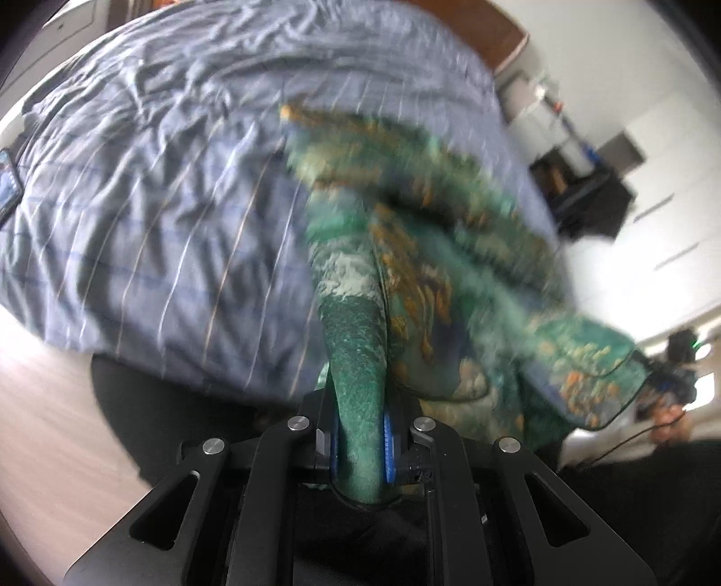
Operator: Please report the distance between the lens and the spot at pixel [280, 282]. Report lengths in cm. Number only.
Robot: 27.3
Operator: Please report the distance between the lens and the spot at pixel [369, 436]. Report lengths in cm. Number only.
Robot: 8.4
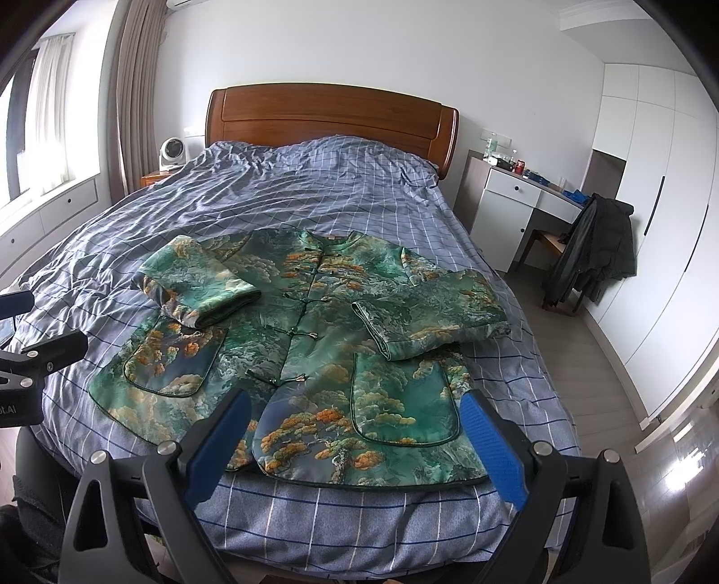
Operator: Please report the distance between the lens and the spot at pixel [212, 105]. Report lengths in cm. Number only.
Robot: 145.2
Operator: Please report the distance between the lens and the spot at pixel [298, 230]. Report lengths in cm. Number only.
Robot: 68.5
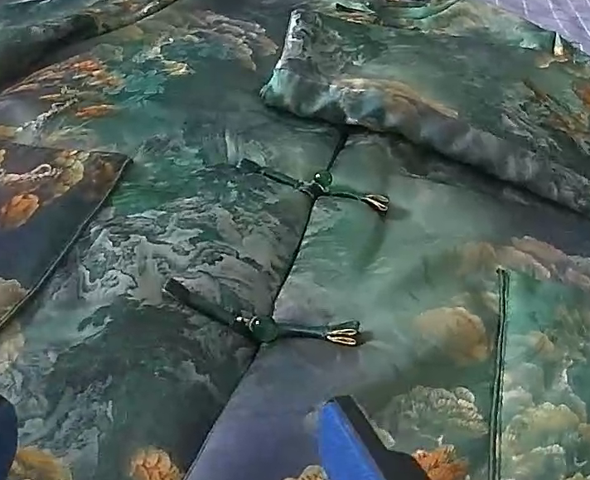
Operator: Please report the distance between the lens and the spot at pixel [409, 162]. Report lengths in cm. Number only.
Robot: 29.8
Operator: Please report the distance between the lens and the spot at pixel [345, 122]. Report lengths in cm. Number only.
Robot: 32.1
